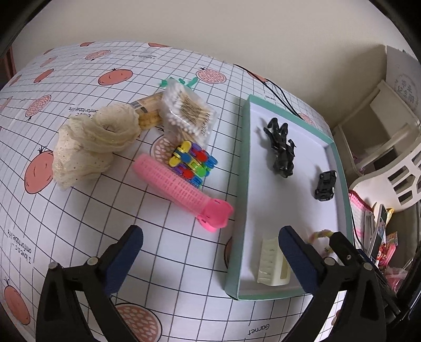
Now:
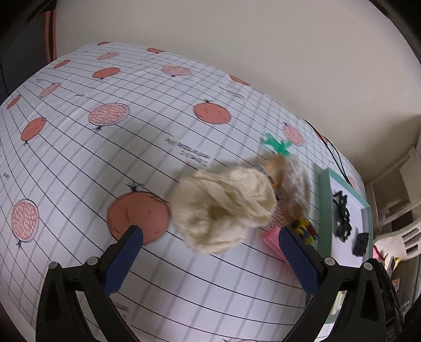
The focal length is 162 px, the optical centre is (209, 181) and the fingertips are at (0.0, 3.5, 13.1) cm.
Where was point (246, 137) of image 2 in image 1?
[142, 86]
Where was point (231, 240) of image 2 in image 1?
[81, 168]
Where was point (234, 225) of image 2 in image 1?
[83, 153]
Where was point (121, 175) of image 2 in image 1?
[35, 144]
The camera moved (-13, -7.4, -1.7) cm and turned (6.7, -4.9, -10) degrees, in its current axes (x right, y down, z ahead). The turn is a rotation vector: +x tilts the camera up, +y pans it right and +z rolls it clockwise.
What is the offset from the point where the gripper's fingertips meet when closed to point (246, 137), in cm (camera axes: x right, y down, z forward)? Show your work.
In image 1: (142, 86)
Lens distortion: too large to triangulate
Depth ≈ 26.7 cm
Right of the camera ≈ 6.2 cm
Down from the camera ≈ -7.5 cm
From the fingertips = (right, down, depth) − fingertips = (6.2, -7.5, 26.7) − (0.0, 3.5, 13.1) = (6.2, -11.0, 13.6) cm
Between the fingers? no
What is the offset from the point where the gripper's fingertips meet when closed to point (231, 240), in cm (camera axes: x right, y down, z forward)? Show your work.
In image 1: (81, 168)
Lens distortion: too large to triangulate
Depth ≈ 14.6 cm
Right of the camera ≈ 2.1 cm
Down from the camera ≈ 5.7 cm
From the fingertips = (right, down, depth) − fingertips = (2.1, 5.7, 14.6) − (0.0, 3.5, 13.1) = (2.1, 2.2, 1.5) cm
Between the fingers? no
